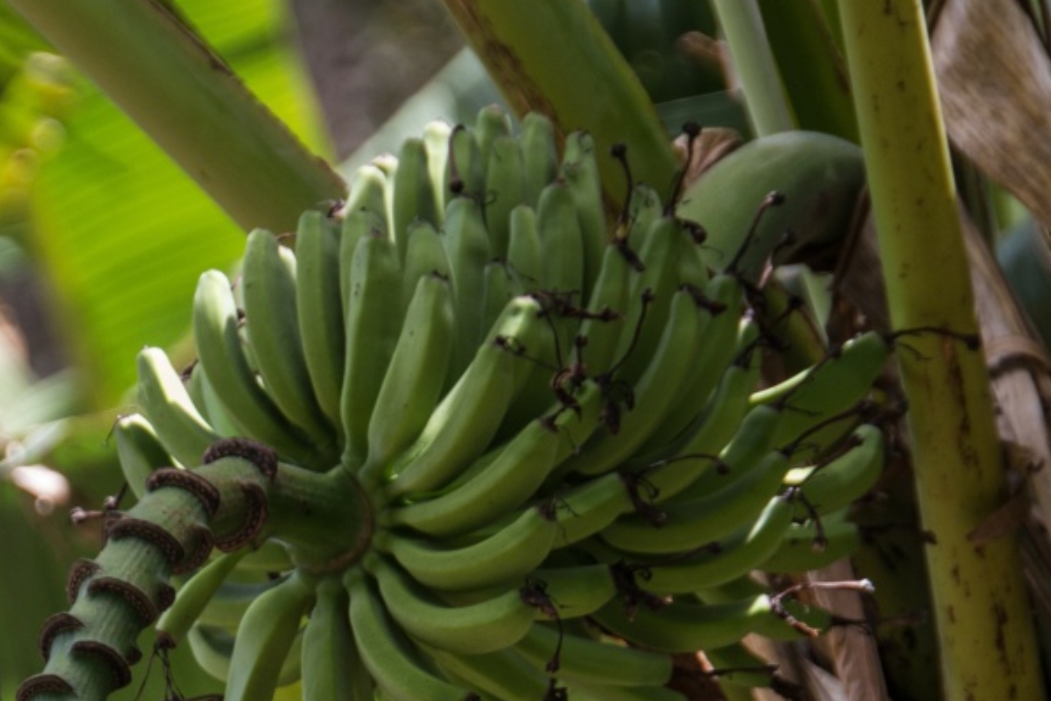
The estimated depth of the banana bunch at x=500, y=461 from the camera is 1.4 m.
